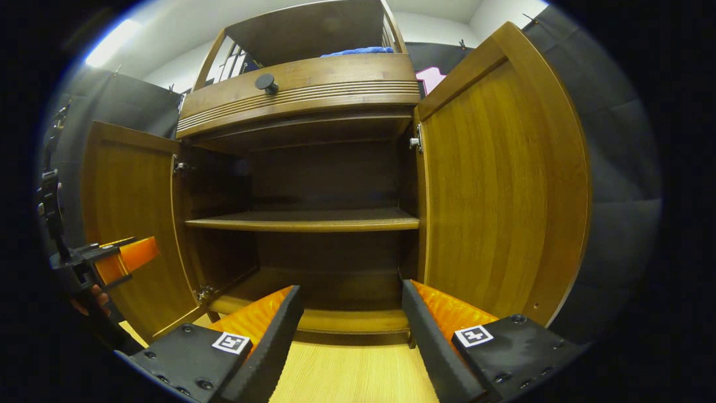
Input: depth from camera for the point at (363, 274)
Give it in cm. Roughly is fine.
Output: 76 centimetres
Input: Does the point at (462, 282) sit beyond the 9 centimetres mark from the camera?
Output: Yes
Input: distance from camera to the point at (287, 193), in cm? Roughly is fine.
Output: 74 centimetres
Input: Please give distance of the point at (363, 274) from the point at (287, 193). Give it in cm. Roughly is fine.
Output: 45 centimetres
Input: Which of the point at (463, 97) and the point at (459, 188) is at the front, depth-wise?
Output: The point at (463, 97)
